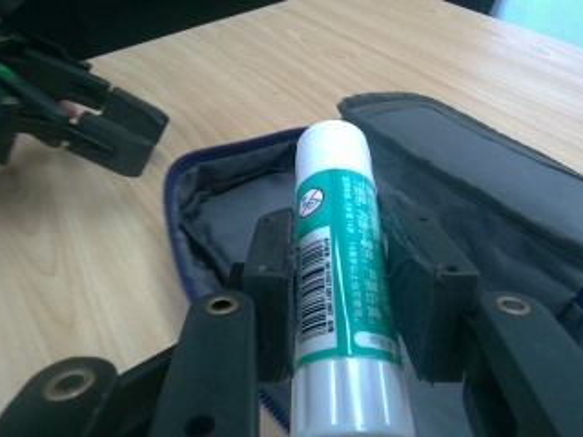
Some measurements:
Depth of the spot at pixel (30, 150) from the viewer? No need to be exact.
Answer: 0.31 m, roughly.
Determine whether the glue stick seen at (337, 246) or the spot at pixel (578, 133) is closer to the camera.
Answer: Pretty sure it's the glue stick seen at (337, 246).
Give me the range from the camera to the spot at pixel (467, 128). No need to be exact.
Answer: 0.27 m from the camera.
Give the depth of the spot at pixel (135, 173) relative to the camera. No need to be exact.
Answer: I'd say 0.23 m.
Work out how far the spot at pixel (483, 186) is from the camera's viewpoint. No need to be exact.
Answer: Maybe 0.20 m.
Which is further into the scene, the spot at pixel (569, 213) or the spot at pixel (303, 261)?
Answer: The spot at pixel (569, 213) is the farther one.
